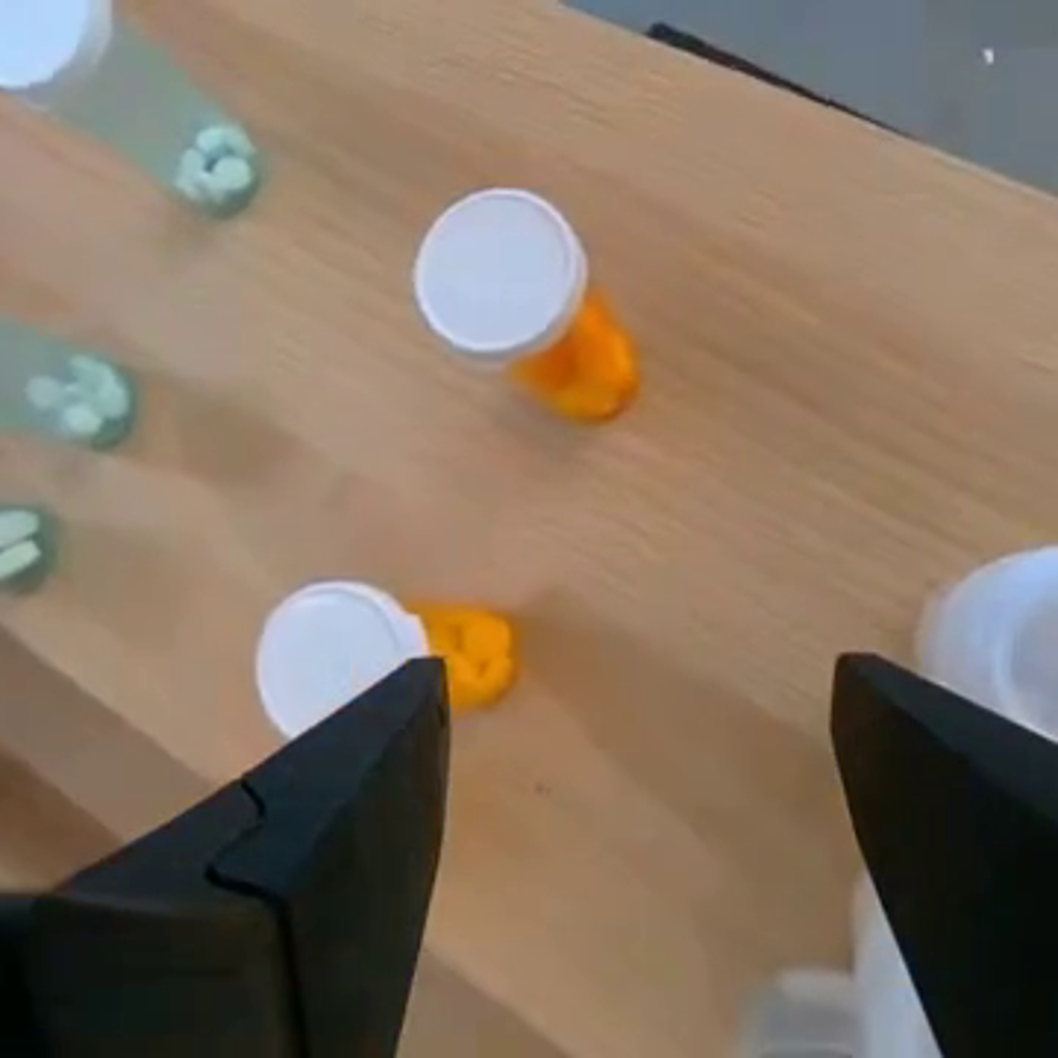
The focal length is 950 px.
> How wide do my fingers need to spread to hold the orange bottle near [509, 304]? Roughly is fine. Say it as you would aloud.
Two centimetres
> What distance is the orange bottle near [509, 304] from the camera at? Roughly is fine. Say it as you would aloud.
Fourteen centimetres
